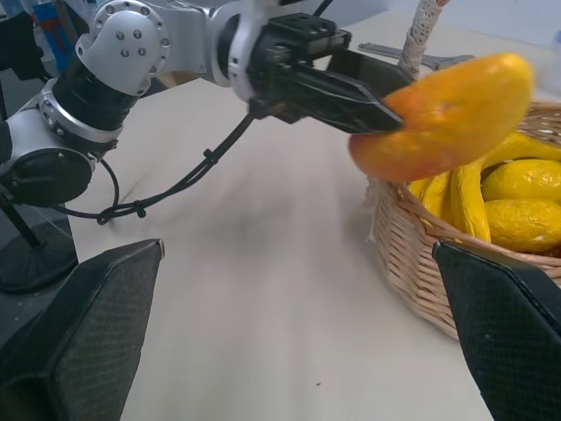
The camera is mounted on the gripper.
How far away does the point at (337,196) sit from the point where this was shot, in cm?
43.3
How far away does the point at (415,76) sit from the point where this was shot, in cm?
26.7
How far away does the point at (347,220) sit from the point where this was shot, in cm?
40.2
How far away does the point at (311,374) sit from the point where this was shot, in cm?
28.9
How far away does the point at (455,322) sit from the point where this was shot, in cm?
9.3
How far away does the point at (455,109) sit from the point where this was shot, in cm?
19.7
